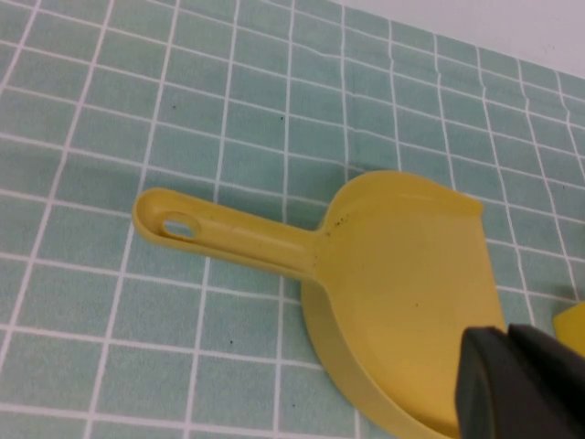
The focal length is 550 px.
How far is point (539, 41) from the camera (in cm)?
60.5
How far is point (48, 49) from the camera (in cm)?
41.9
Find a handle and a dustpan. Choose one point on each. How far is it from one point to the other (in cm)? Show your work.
Handle: pixel (226, 233), depth ≈ 30.9 cm
Dustpan: pixel (393, 269), depth ≈ 41.1 cm
Offset across the image ≈ 11.6 cm
Depth offset = 41.1 - 30.9 = 10.2 cm
Total distance = √(offset across the image² + depth offset²) = √(11.6² + 10.2²) = 15.4 cm
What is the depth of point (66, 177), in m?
0.368
